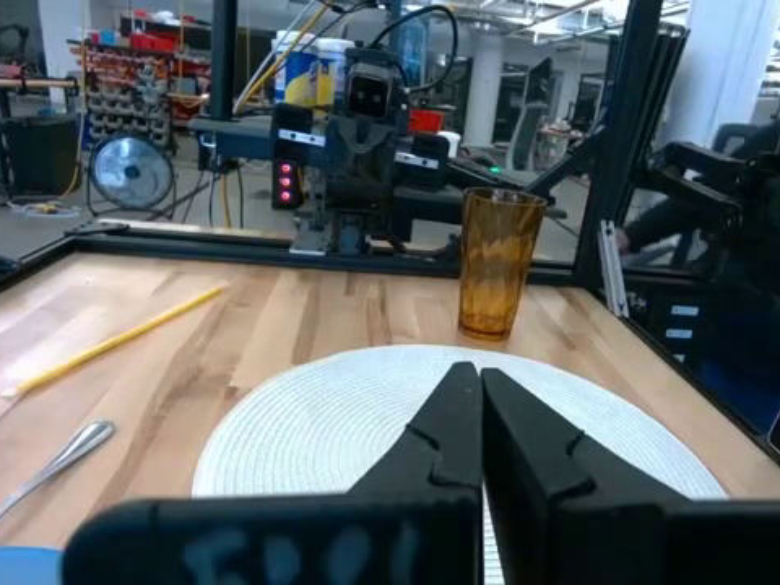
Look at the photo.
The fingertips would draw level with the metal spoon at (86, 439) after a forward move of 17 cm.
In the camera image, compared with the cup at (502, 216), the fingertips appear lower.
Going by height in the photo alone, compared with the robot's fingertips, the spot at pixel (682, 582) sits lower.
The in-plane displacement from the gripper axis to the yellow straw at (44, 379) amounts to 28 cm left and 12 cm down.
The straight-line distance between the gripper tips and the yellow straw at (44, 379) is 38 cm.
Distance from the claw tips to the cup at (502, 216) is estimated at 40 cm.
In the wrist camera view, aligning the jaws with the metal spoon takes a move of 22 cm left and 13 cm down.
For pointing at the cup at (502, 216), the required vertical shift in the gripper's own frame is down.
